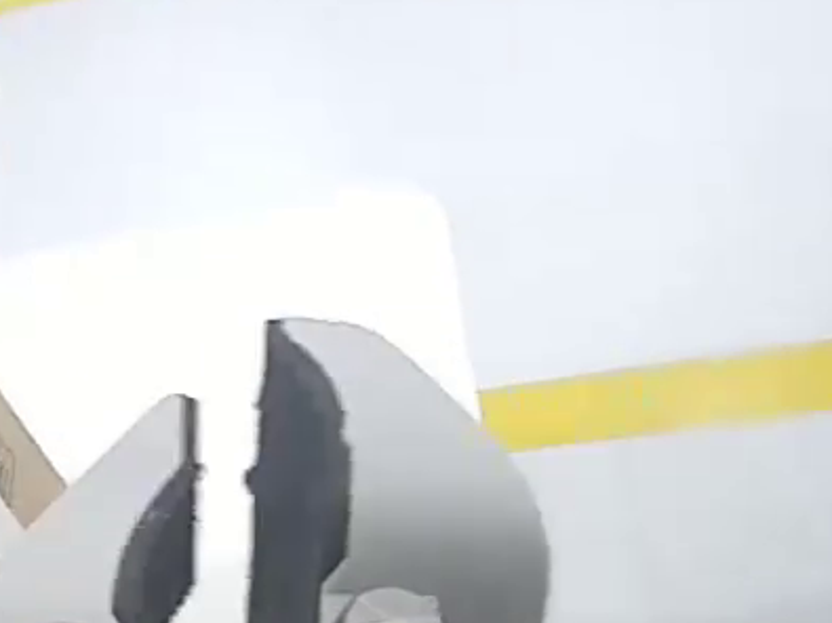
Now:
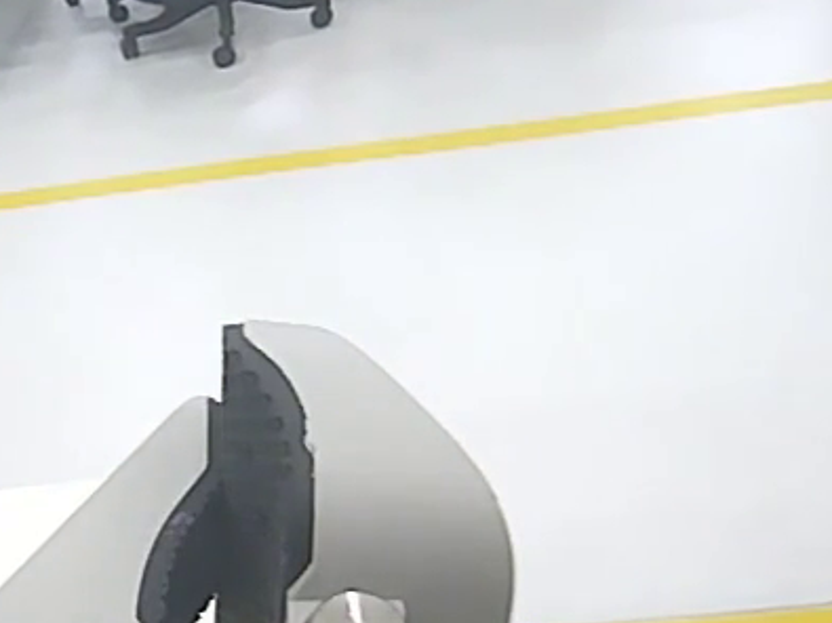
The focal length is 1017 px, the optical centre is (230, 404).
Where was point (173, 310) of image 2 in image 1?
[244, 81]
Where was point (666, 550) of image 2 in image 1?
[765, 283]
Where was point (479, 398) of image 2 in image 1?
[567, 145]
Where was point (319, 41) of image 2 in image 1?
out of view
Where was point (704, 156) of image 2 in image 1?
out of view
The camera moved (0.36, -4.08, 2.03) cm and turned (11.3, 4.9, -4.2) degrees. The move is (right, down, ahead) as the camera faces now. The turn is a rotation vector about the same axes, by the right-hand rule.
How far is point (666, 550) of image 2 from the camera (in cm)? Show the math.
Same point in image 1: (765, 283)
Lens distortion: too large to triangulate
Depth by eye ≈ 127.4 cm
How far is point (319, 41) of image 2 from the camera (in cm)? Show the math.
Same point in image 1: out of view, so can't triangulate
Depth by eye ≈ 281.8 cm
